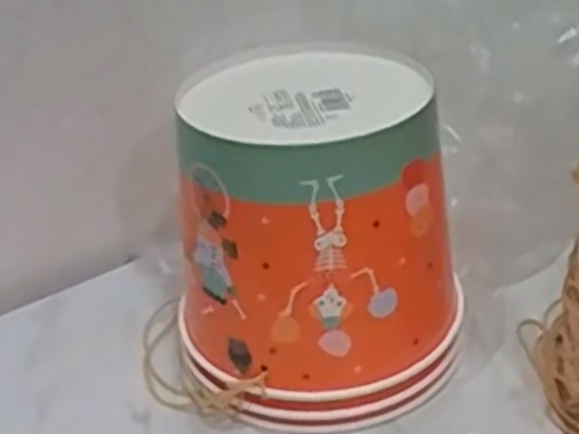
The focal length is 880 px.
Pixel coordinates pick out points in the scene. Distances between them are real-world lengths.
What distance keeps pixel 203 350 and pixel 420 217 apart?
0.454ft

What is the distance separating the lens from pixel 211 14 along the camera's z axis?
22.86 inches

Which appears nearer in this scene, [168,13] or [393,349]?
[393,349]

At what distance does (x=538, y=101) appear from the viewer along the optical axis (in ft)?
1.79

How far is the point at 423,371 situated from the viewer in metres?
0.47

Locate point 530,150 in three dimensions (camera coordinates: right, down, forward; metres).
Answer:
(0.148, -0.041, 0.539)

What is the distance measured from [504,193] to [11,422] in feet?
1.00

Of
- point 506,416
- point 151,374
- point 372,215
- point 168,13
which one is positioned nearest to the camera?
point 372,215

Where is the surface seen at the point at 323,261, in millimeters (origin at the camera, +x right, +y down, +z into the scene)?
(16, 21, 415)

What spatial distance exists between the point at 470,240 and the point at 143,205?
0.23 meters

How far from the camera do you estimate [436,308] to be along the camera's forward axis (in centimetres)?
46.0

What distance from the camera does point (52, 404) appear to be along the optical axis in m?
0.50

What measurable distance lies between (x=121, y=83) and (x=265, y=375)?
9.25 inches

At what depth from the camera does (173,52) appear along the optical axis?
58.3 cm

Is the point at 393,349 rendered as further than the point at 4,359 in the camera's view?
No

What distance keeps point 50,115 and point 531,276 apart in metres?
0.32

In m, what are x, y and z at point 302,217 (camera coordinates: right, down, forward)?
(0.006, 0.000, 0.406)

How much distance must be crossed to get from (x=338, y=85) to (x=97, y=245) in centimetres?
23.9

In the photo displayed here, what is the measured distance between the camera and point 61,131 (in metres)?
0.58

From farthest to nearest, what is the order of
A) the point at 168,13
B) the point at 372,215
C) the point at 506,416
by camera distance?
the point at 168,13
the point at 506,416
the point at 372,215

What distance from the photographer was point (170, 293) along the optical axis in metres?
0.56

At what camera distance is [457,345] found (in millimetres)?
493

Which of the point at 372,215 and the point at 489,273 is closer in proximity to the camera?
the point at 372,215
